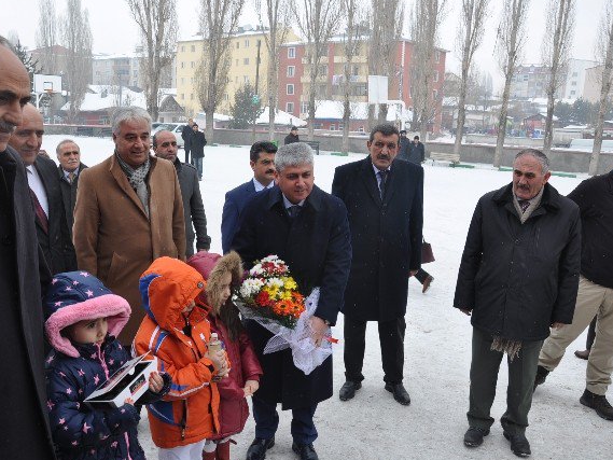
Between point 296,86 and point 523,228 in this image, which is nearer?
point 523,228

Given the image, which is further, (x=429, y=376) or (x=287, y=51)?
(x=287, y=51)

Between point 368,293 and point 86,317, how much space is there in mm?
2592

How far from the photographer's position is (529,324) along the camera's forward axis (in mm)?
3557

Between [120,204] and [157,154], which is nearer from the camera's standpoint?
[120,204]

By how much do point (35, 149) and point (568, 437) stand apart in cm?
418

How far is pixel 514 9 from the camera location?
2640 cm

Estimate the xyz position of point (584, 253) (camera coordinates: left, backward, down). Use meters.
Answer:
(-2.27, -4.40, 0.19)

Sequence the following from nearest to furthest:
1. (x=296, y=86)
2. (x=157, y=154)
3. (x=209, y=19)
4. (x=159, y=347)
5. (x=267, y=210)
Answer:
(x=159, y=347), (x=267, y=210), (x=157, y=154), (x=209, y=19), (x=296, y=86)

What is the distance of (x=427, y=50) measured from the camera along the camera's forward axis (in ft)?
101

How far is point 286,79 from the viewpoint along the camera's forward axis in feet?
241

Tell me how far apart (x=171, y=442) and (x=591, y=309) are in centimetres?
345

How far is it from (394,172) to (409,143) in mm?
15268

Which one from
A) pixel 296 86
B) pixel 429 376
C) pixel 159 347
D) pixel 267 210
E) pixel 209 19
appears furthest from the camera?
pixel 296 86

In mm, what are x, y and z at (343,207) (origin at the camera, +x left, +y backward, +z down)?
(-233, -3401, -144)

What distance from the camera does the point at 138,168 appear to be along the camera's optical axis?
11.5 ft

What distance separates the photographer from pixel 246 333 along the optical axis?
10.1 feet

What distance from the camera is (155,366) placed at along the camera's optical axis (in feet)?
7.03

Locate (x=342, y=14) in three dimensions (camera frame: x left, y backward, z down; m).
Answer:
(-2.08, -31.40, -12.69)

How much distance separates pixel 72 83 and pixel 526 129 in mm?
57390

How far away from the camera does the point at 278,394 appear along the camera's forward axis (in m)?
3.36

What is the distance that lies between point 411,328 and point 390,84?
3059cm

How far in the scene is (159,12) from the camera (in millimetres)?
27922
